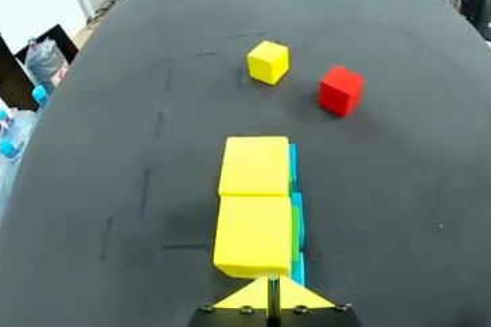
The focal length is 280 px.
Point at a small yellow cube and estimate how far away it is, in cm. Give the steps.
Position in the image: (254, 171)
Edges: (222, 166), (288, 166)
Size in the image = 288 − 222 = 66 px
True size ≈ 3.0 cm
Distance from the camera = focal length × true size / size in the image = 280 × 3.0 / 66 = 12.7 cm
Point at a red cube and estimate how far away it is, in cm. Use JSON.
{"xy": [342, 85], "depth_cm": 23.7}
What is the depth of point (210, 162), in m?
0.241
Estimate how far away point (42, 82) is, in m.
1.374
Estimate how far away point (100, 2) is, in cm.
220.4
